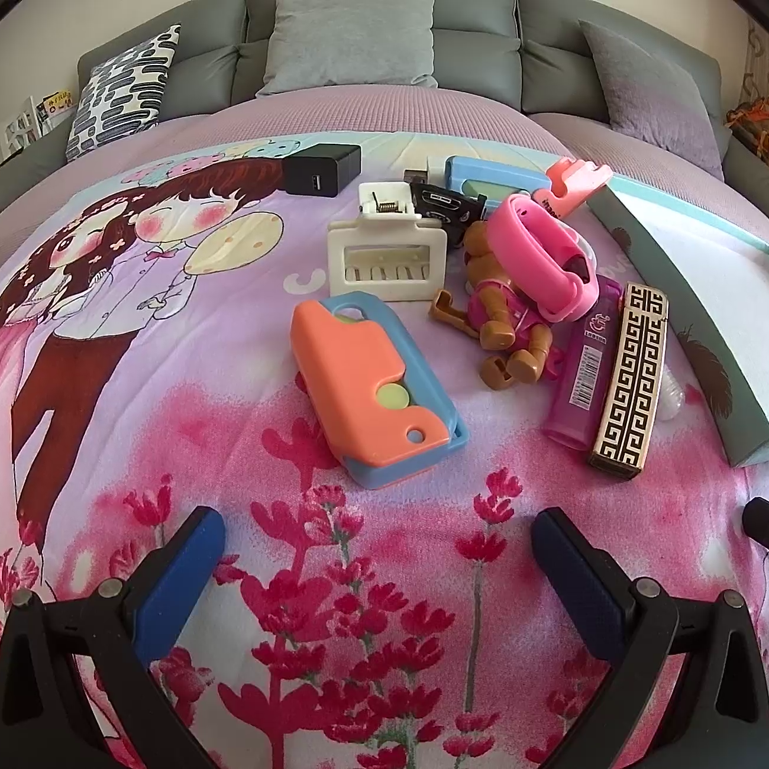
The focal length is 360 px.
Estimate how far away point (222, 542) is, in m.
0.098
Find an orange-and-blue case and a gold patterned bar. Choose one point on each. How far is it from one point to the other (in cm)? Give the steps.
Orange-and-blue case: pixel (346, 361), depth ≈ 11.3 cm
Gold patterned bar: pixel (619, 452), depth ≈ 10.2 cm
Gap in the image plane ≈ 9.6 cm
Depth gap = 11.3 - 10.2 = 1.1 cm
Total distance = √(gap in the image plane² + depth gap²) = √(9.6² + 1.1²) = 9.7 cm
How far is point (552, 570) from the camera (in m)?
0.086
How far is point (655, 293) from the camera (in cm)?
11.3
